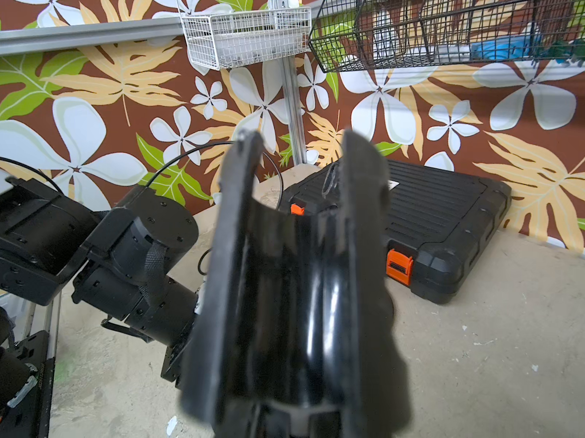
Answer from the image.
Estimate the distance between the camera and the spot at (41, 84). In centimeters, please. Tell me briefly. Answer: 47.3cm from the camera.
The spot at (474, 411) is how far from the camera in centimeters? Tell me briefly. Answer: Approximately 25.4cm.
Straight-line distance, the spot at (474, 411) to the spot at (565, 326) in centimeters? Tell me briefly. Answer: Roughly 17.4cm in a straight line.
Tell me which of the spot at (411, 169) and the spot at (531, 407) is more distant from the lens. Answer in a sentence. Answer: I'd go with the spot at (411, 169).
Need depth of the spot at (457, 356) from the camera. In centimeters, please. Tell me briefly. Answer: 29.8cm, roughly.
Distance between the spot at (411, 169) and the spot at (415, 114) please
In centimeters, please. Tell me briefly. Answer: Looks like 11.2cm.
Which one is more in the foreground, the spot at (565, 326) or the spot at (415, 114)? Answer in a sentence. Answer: The spot at (565, 326) is nearer the lens.
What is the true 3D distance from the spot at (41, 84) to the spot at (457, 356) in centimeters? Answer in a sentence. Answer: The distance is about 80.3cm.
